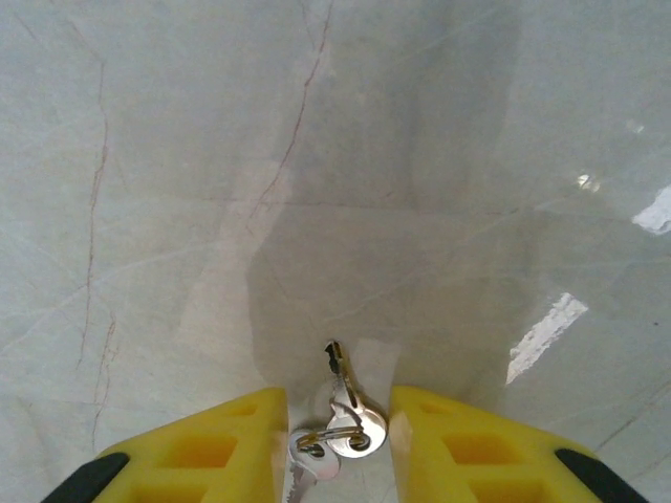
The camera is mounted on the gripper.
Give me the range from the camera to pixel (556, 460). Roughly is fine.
61 mm
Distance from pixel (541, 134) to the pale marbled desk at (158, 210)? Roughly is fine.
71 mm
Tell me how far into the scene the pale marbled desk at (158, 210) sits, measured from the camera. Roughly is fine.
83 mm
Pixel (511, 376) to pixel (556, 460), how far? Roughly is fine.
24 mm
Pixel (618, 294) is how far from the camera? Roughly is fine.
73 mm
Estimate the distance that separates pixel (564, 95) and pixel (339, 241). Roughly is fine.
44 mm
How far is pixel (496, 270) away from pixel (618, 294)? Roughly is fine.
22 mm
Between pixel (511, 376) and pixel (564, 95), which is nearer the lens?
pixel (564, 95)
